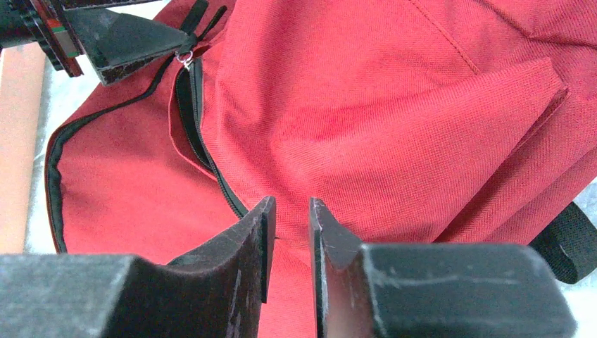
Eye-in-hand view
depth gap pixel x=58, y=87 vs pixel x=65, y=196: 111 millimeters
distance camera to pixel x=193, y=234: 249 millimeters
sensor-to-pixel x=41, y=179 distance: 356 millimeters
distance between pixel x=498, y=230 and pixel x=205, y=82: 210 millimeters
closer: pixel x=498, y=230 or pixel x=205, y=82: Pixel x=498, y=230
measured depth of pixel x=178, y=16: 286 millimeters
